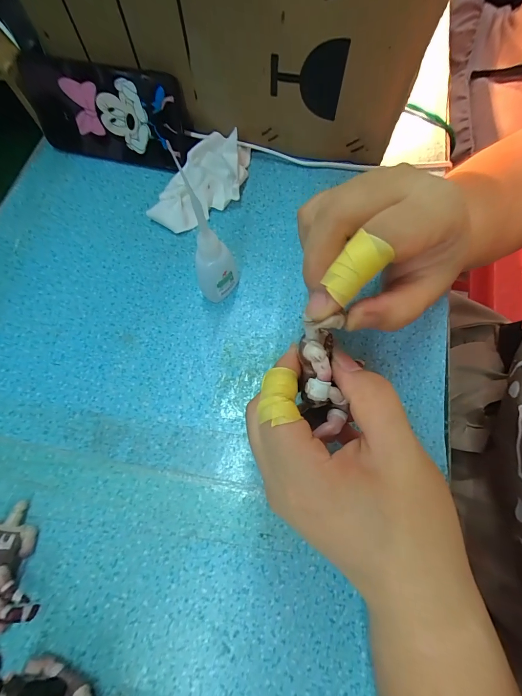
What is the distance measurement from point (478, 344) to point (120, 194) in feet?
1.527

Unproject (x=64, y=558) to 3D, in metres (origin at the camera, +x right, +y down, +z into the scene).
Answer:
(-0.128, 0.138, 0.197)

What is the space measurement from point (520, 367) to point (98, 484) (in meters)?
0.322

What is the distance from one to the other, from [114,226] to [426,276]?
0.276m

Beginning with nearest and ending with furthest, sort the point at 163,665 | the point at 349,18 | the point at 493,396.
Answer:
the point at 163,665 → the point at 349,18 → the point at 493,396

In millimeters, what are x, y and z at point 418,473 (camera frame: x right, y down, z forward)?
(63, 50, 121)

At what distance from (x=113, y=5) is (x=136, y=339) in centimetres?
25.1

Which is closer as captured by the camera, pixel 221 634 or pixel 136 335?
pixel 221 634

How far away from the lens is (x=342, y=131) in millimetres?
277

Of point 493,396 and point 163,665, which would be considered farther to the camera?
point 493,396

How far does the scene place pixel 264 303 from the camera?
257mm

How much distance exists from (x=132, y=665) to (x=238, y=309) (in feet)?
0.788

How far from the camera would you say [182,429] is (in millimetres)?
223

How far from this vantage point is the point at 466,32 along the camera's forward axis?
0.647 metres

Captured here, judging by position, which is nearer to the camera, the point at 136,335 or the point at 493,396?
the point at 136,335

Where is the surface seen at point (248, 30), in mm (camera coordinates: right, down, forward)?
(-10, -235, 223)

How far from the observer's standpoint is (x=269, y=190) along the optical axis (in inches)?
11.77

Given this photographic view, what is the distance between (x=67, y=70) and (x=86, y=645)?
440 millimetres

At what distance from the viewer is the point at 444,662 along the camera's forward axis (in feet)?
0.368

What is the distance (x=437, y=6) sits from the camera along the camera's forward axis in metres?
0.189

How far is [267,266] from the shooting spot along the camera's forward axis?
269 millimetres

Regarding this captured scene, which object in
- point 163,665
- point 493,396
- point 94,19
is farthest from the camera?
point 493,396

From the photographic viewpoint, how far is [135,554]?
197 mm
